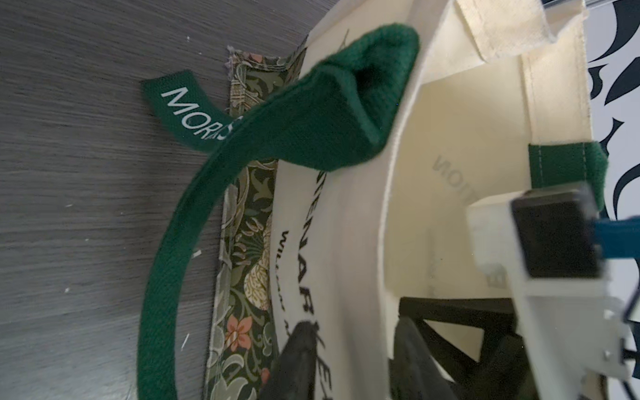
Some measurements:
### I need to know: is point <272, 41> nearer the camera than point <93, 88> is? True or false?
false

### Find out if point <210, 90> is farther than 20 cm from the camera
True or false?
true

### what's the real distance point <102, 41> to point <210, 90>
7.3 cm

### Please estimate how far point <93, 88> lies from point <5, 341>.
14.1 cm

